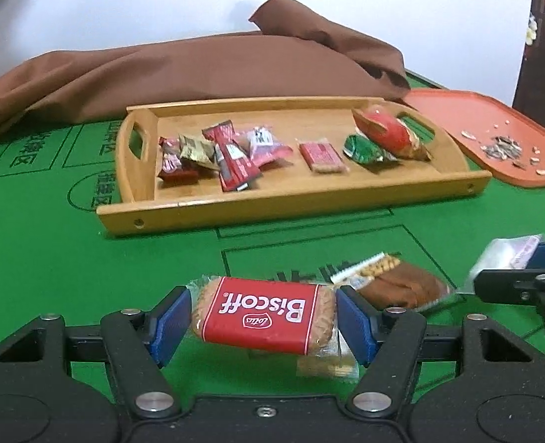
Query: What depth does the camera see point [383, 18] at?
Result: 101.4 centimeters.
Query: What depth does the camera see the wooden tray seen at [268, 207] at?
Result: 29.5 centimeters.
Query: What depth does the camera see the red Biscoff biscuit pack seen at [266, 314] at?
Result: 14.8 centimeters.
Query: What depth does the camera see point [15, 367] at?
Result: 6.1 centimeters.
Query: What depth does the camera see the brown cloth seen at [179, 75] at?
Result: 49.2 centimeters.
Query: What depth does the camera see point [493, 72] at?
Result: 120.9 centimeters.
